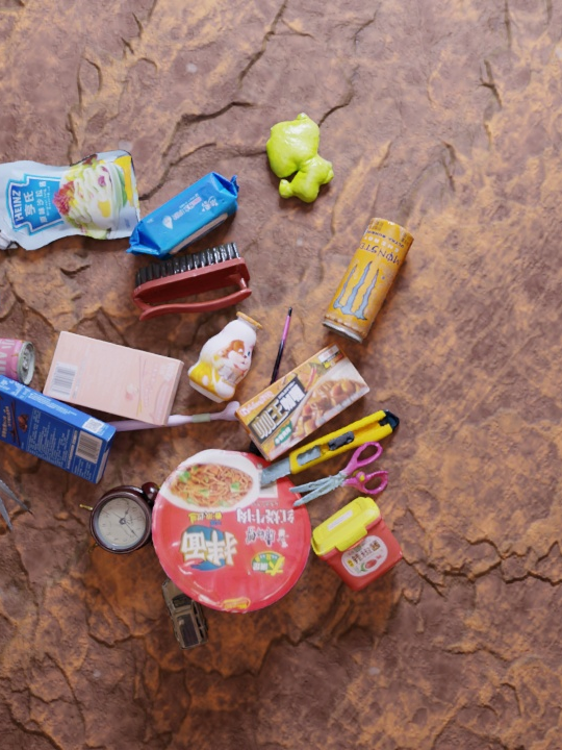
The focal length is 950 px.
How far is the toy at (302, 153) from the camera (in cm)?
118.0
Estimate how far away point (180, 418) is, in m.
1.173
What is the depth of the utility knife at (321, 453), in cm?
115.2
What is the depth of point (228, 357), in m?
1.128
